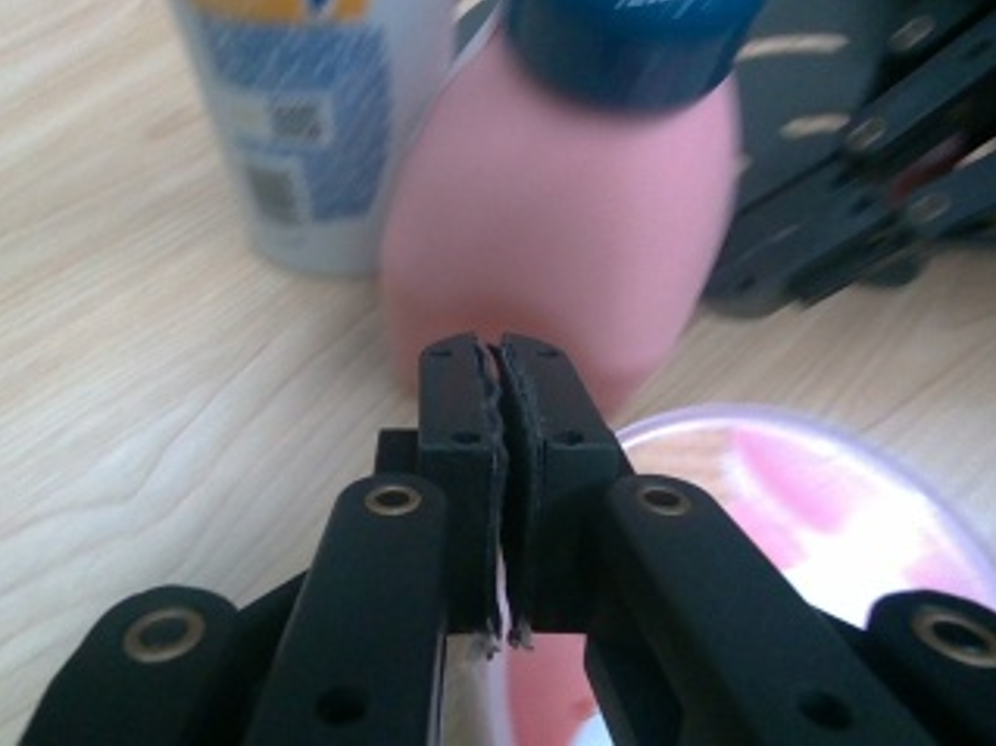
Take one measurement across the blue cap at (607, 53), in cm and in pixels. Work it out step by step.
Real span ≈ 3.1 cm
Endpoints: (519, 53), (735, 53)
Span in pixels = 735 - 519 = 216 px
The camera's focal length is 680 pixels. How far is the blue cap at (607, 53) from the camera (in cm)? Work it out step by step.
Distance from the camera = focal length · real span / span in pixels = 680 · 3.1 / 216 = 9.8 cm
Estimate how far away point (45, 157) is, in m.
0.231
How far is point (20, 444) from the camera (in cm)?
19.2
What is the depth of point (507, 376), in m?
0.098
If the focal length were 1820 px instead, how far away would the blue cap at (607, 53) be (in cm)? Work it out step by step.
Distance from the camera = focal length · real span / span in pixels = 1820 · 3.1 / 216 = 26.1 cm
